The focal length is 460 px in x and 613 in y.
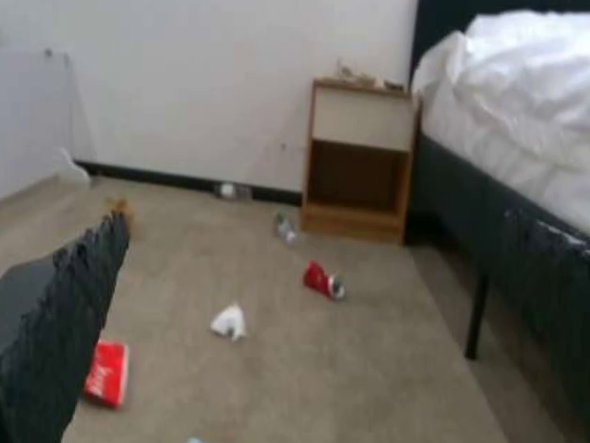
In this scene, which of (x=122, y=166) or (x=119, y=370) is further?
(x=122, y=166)

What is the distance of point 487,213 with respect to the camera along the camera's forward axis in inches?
43.27

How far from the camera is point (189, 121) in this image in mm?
2023

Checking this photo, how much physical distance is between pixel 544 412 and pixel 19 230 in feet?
4.924

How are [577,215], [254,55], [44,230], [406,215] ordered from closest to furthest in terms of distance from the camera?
1. [577,215]
2. [44,230]
3. [406,215]
4. [254,55]

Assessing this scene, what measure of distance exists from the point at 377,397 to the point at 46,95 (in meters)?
1.617

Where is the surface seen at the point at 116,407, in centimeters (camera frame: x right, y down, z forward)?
(-32.0, 25.0, 79.8)

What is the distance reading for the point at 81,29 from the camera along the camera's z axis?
6.480 feet

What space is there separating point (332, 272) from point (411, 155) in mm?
523

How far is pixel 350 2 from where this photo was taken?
1.913 m

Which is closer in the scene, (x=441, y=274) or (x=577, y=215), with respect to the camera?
(x=577, y=215)

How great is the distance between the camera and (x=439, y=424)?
2.876 feet

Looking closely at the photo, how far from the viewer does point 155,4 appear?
194.7 centimetres

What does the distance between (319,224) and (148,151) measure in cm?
84.7

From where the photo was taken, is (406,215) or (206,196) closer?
(406,215)

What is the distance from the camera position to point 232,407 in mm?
841

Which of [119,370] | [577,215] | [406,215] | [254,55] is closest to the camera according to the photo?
[577,215]

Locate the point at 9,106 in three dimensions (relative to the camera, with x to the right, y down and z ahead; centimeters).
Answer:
(-102.4, -30.9, 158.8)

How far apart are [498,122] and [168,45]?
4.727 feet

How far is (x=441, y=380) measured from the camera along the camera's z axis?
1.007 m

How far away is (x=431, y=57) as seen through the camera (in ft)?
4.887

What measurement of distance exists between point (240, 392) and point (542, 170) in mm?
640

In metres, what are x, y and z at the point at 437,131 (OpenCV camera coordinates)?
(0.459, -0.220, 1.495)
